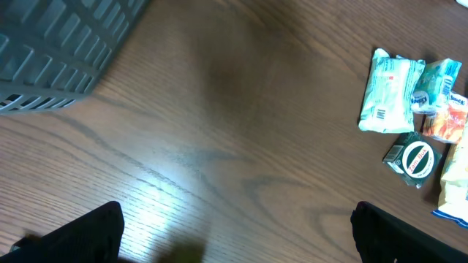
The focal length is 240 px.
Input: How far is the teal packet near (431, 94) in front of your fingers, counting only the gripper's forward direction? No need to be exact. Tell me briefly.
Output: About 0.25 m, forward only.
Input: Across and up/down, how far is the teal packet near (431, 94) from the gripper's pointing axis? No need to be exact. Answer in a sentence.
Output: The alignment correction needed for the teal packet near (431, 94) in the end effector's frame is 0.28 m right and 0.03 m down.
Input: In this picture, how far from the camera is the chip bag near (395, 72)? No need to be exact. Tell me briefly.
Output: About 0.34 m from the camera.
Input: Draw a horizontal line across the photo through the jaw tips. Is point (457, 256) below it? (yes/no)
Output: Yes.
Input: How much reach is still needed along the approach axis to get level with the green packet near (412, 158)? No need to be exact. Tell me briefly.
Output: Around 0.23 m to go.
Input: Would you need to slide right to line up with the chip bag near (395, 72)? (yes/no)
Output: yes
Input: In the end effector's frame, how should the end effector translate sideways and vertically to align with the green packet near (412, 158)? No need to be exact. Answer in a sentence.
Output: To center the green packet near (412, 158) on the tool axis, the gripper moves 0.27 m right and 0.12 m down.
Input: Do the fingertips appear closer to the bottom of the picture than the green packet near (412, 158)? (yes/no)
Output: Yes.
